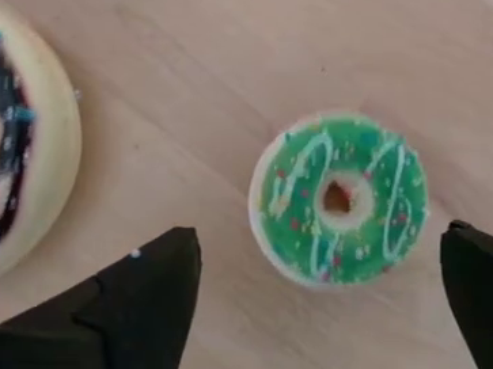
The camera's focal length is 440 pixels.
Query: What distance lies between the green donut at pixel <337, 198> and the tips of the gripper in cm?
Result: 1.6
